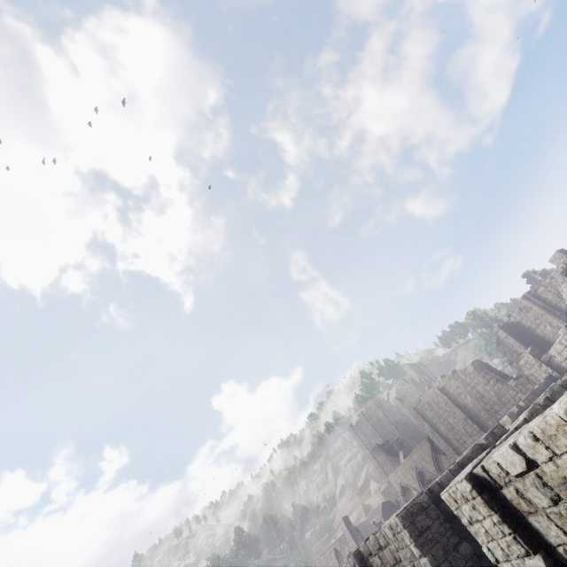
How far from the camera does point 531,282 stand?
223 feet

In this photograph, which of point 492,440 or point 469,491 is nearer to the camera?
point 469,491

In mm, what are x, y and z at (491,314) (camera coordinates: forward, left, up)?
(61562, -45114, -6637)

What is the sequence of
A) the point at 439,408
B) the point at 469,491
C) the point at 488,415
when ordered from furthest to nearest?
the point at 439,408 > the point at 488,415 > the point at 469,491

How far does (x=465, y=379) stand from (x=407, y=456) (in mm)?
14963

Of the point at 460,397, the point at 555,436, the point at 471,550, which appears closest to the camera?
the point at 555,436

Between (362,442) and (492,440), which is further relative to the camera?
(362,442)

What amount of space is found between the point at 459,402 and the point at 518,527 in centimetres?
2738

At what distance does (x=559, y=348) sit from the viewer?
20469 millimetres

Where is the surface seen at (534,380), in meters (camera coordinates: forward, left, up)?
(22.12, -19.60, -7.57)

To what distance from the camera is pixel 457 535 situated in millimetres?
8125

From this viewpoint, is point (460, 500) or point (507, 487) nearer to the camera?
point (507, 487)

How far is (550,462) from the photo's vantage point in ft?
14.9

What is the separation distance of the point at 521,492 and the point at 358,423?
67142 mm

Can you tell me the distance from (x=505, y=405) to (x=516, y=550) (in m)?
24.9

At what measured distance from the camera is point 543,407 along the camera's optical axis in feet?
24.3

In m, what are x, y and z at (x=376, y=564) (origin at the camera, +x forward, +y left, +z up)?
(10.54, -3.47, -10.46)

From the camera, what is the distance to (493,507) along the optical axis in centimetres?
551

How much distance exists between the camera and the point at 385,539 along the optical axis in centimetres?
968

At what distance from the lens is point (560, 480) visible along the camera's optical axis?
4.49 metres

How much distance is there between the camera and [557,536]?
4.77m

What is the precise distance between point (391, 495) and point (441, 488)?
5803 centimetres

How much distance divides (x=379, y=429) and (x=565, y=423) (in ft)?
215
